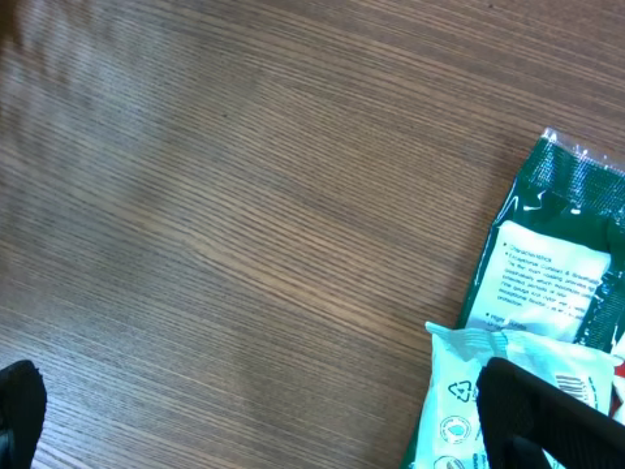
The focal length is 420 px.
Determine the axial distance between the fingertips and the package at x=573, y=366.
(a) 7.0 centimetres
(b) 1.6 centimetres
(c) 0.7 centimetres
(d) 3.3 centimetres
(a)
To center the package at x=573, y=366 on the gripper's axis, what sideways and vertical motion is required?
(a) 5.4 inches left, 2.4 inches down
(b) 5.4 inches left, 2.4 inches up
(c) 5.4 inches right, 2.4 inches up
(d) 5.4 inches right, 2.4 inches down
(d)
